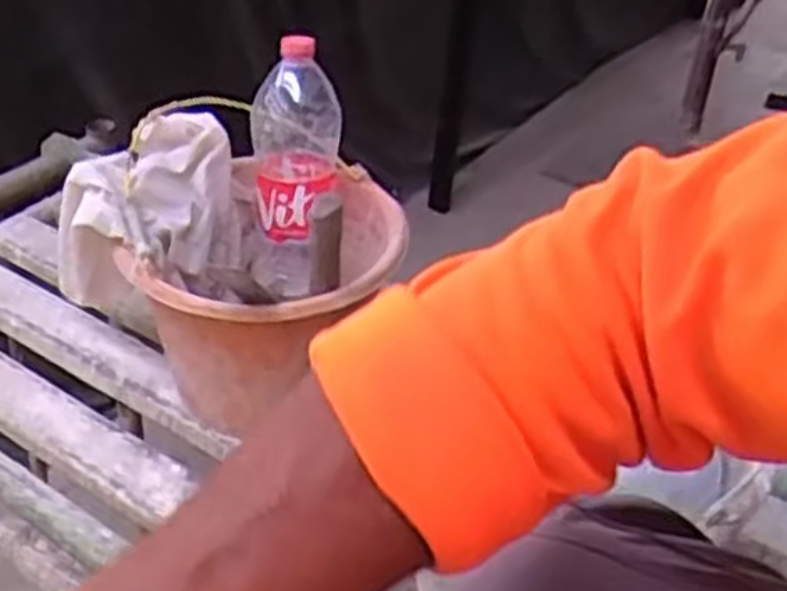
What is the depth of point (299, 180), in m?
1.024
